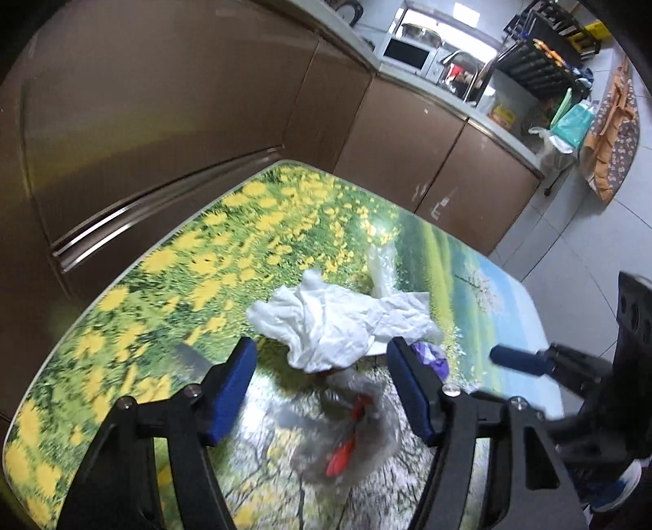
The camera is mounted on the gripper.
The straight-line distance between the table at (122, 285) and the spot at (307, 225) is 21 cm.
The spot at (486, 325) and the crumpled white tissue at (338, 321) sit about 24 cm from each other.
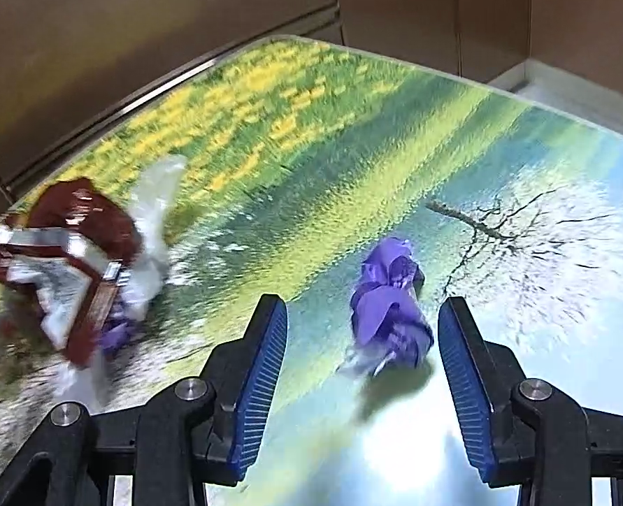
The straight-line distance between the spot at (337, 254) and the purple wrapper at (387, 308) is 8 cm.
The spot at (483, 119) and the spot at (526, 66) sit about 94 cm from each other.
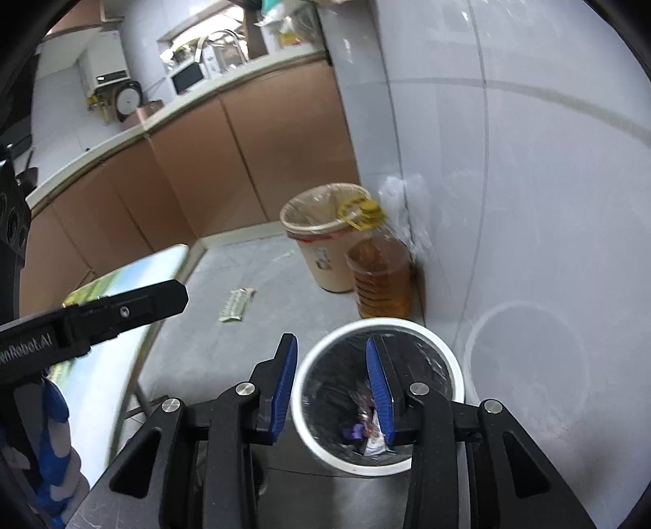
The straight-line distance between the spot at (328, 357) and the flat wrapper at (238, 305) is 60 cm.
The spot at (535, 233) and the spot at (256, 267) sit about 103 cm from each other.
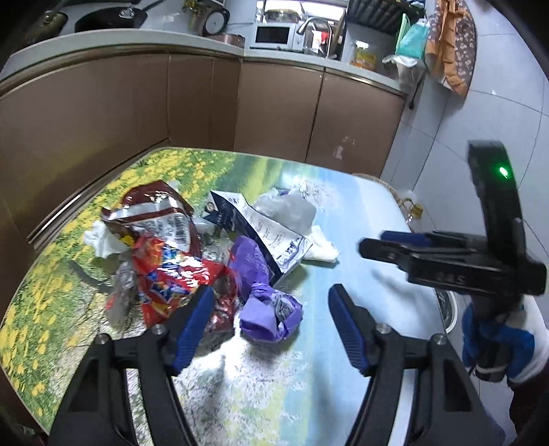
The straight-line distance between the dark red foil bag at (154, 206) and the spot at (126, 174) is 26 cm.
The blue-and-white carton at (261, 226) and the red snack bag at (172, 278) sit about 11 cm from each other.
